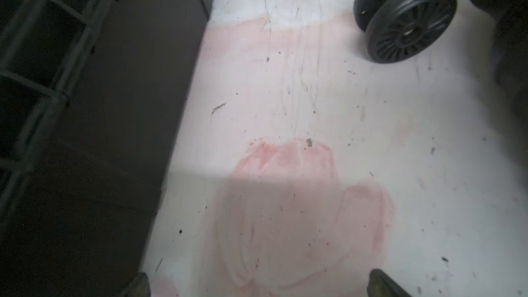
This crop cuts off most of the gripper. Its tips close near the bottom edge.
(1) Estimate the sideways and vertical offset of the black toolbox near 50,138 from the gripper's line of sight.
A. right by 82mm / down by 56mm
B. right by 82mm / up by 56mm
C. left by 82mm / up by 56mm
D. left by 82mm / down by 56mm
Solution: C
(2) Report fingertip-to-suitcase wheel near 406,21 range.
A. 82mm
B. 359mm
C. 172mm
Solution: C
